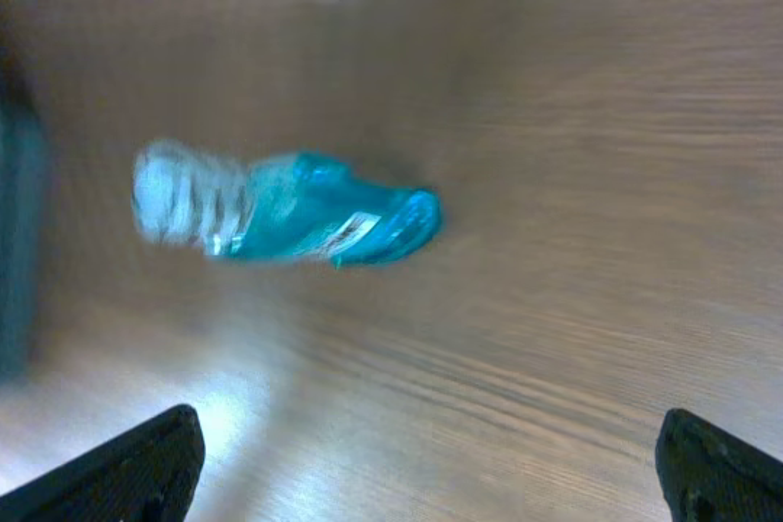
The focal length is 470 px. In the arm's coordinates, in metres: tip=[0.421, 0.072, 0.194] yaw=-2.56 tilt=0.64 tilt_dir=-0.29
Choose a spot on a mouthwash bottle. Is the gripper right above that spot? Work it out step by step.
Mouthwash bottle: at (284, 210)
Going straight down, the gripper lands at: (578, 335)
Offset right in the picture ≈ -0.104 m
Offset up in the picture ≈ 0.061 m
Picture right, in the arm's axes = (cos(yaw), sin(yaw)) = (cos(-2.56), sin(-2.56)) = (-0.836, -0.549)
Picture up, in the arm's axes = (-sin(yaw), cos(yaw)) = (0.549, -0.836)
Move = offset right · picture right + offset up · picture up = -0.104 · (-0.836, -0.549) + 0.061 · (0.549, -0.836) = (0.120, 0.006) m
Target = tip + move = (0.421, 0.072) + (0.120, 0.006) = (0.541, 0.078) m
Distance to move = √(0.120² + 0.006²) = 0.120 m
Lined up (within 0.02 m)? 0.120 ≥ 0.02, so no
